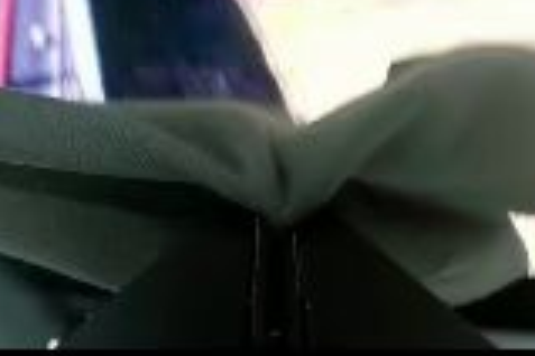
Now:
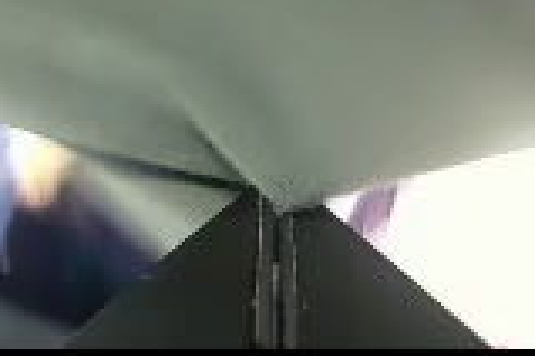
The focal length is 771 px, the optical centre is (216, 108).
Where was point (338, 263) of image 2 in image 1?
on the gripper
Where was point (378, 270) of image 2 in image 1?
on the gripper
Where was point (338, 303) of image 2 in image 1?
on the gripper
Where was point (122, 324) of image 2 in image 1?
on the gripper
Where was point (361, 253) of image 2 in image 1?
on the gripper
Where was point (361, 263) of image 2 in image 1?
on the gripper
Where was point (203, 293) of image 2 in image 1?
on the gripper
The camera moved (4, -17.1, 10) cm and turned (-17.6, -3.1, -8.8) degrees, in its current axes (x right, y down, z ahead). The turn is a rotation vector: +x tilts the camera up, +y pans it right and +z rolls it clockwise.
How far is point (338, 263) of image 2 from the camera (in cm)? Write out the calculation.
Match in image 1: it moves with the camera, so can't triangulate
Estimated depth ≈ 13.0 cm
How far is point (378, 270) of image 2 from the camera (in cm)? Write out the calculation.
Match in image 1: it moves with the camera, so can't triangulate
Estimated depth ≈ 12.6 cm
